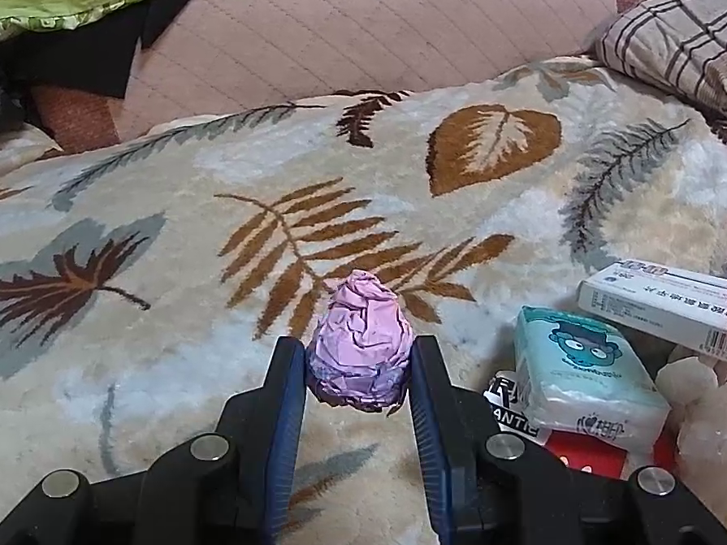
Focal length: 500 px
Reading across the image the way English is read, which one comes earlier, the crumpled pink foil ball or the blue tissue pack?
A) the blue tissue pack
B) the crumpled pink foil ball
B
A helper must lay a rope straight from the camera to one object. Which requires the shortest rope, the blue tissue pack or the crumpled pink foil ball?
A) the blue tissue pack
B) the crumpled pink foil ball
B
With +z pointing forward from the camera, does the crumpled pink foil ball have the lesser z coordinate compared with the blue tissue pack?
A) yes
B) no
A
If this image were split down the middle into two tiles, which tile would lack the part of the white medicine box @ 654,308, right or left?
A) right
B) left
B
If a vertical crop line were drawn between the blue tissue pack and the crumpled pink foil ball, which side, right or left, should you keep to retain the blue tissue pack?
A) right
B) left
A
